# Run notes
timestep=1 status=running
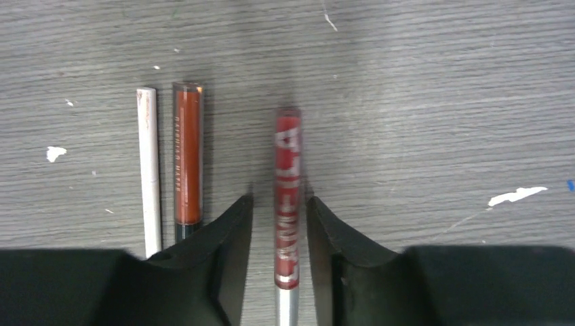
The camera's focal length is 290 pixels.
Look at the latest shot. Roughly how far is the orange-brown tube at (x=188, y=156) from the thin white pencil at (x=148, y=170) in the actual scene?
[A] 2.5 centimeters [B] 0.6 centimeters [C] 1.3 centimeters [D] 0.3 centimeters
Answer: A
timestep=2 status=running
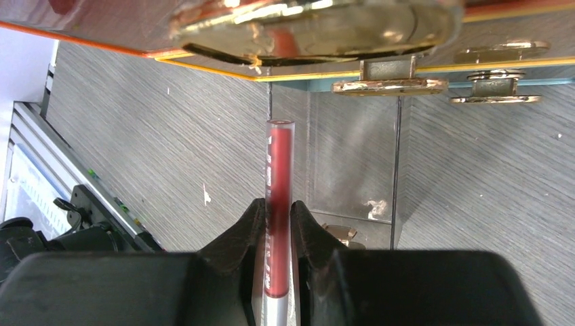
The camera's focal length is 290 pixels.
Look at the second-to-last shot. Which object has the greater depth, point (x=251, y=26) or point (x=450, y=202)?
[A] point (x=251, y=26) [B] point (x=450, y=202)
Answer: B
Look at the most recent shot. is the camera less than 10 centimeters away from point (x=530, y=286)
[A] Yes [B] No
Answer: B
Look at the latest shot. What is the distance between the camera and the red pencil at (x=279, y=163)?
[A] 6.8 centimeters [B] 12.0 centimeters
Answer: B
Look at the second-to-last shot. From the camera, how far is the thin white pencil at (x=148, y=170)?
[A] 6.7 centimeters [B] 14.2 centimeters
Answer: B
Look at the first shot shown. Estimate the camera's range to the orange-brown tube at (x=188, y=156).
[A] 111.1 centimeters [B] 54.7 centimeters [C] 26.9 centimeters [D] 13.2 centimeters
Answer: D
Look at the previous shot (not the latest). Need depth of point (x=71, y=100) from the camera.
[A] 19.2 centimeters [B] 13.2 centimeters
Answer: B
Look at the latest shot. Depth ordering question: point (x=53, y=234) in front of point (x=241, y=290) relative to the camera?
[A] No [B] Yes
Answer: A
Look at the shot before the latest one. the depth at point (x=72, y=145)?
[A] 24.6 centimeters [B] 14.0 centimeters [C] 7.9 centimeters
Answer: B
